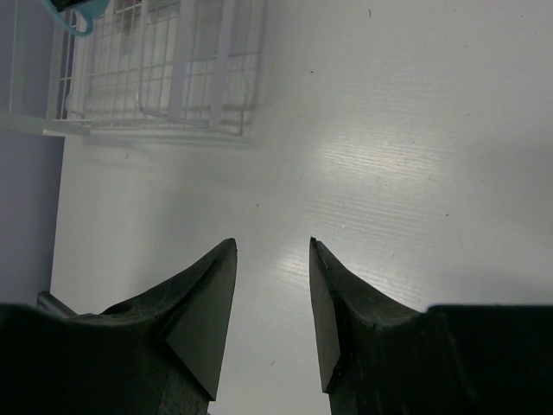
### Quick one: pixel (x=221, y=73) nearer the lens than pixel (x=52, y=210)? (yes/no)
yes

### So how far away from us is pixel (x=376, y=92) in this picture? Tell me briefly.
It's 12.6 inches away.

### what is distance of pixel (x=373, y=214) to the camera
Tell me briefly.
Looks like 12.6 inches.

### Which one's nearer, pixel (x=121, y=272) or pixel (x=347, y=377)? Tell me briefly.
Pixel (x=347, y=377) is the nearer one.

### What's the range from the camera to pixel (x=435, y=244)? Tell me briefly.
Looks like 11.4 inches.

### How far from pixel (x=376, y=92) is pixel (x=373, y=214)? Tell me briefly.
About 4.5 inches apart.

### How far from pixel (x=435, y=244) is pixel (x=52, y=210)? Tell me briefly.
Roughly 28.9 inches in a straight line.

